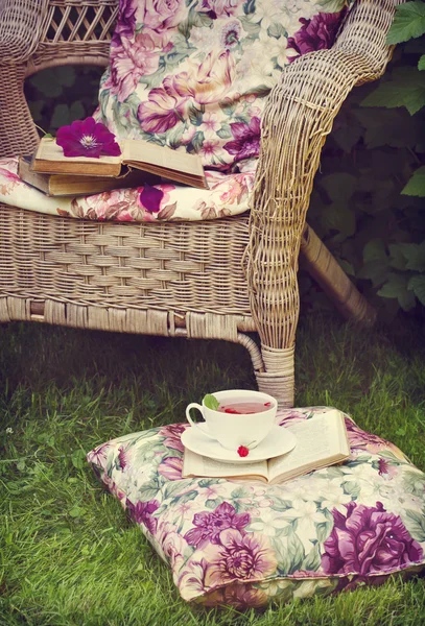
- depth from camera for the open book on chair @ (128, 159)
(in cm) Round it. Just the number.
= 181
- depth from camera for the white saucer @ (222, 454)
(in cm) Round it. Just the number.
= 168
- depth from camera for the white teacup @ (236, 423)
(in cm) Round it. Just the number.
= 166
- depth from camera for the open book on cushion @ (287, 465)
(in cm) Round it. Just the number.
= 167
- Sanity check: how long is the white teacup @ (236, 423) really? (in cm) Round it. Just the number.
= 12
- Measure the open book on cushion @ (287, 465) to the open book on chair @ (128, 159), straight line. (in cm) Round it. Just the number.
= 50
